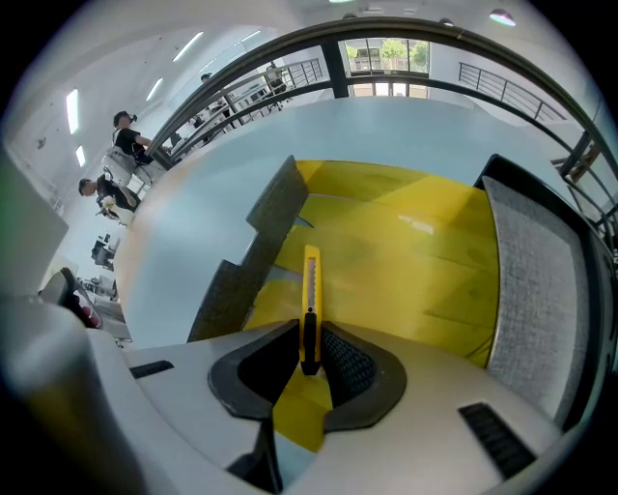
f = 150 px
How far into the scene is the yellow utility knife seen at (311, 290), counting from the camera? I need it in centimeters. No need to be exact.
I'd estimate 12 cm.

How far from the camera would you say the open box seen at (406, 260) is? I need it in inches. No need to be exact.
Looks like 4 in.

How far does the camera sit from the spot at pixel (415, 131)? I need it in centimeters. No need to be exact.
About 17 cm from the camera.

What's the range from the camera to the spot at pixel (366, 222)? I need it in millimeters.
133 mm.

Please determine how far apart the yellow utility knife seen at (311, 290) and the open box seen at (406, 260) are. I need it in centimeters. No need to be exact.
About 8 cm.

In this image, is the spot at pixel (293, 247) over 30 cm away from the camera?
No.

